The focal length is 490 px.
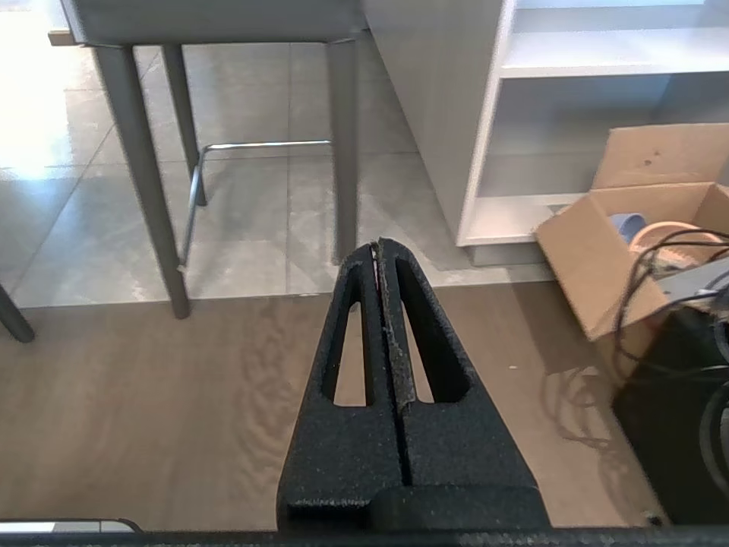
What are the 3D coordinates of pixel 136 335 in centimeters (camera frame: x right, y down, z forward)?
(-47.0, 12.7, 97.9)

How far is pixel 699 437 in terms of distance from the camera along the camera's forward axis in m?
0.68

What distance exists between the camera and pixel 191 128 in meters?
1.17

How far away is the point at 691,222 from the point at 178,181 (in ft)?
4.22

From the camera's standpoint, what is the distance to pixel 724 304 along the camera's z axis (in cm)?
68.5

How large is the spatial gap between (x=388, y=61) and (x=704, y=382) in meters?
1.49

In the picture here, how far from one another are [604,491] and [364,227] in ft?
2.51

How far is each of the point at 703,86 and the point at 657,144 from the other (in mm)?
332

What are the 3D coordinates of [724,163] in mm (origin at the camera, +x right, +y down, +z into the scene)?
(692, -212, 980)

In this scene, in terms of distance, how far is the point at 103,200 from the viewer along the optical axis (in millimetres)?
1330

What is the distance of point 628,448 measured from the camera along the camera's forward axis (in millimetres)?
841

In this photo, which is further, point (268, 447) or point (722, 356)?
point (268, 447)

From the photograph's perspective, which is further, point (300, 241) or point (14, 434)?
point (300, 241)

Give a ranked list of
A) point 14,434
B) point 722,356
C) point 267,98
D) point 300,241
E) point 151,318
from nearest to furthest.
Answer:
point 722,356 < point 14,434 < point 151,318 < point 300,241 < point 267,98

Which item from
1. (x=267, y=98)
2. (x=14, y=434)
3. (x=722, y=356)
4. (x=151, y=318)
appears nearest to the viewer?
(x=722, y=356)

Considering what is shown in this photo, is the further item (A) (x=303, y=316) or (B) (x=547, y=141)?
(B) (x=547, y=141)

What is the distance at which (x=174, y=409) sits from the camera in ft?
2.82

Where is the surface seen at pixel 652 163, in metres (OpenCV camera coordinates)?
(0.550, -0.211, 0.967)

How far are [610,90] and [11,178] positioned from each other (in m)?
1.68

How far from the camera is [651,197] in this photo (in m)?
1.02

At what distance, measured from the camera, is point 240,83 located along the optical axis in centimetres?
195.0

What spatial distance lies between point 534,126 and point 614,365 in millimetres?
658

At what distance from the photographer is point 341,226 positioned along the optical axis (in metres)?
0.91
